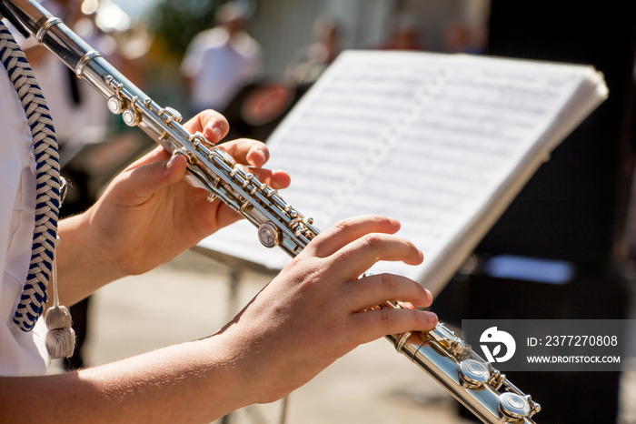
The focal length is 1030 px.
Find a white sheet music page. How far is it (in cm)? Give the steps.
Location: (419, 146)
Opposite edges: (201, 245), (604, 89)
Apparent size = sqrt((604 - 201)**2 + (245 - 89)**2) = 432 px
Actual size ~ 35.3 cm
Distance = focal length * actual size / apparent size = 1030 * 35.3 / 432 = 84.2 cm
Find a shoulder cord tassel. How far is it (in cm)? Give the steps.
Location: (58, 323)
Opposite edges: (57, 237), (61, 357)
Apparent size = sqrt((61 - 57)**2 + (357 - 237)**2) = 120 px
Actual size ~ 7.4 cm
Distance = focal length * actual size / apparent size = 1030 * 7.4 / 120 = 63.5 cm
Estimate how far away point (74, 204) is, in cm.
121.9
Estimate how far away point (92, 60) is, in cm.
68.2
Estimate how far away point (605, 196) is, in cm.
111.8
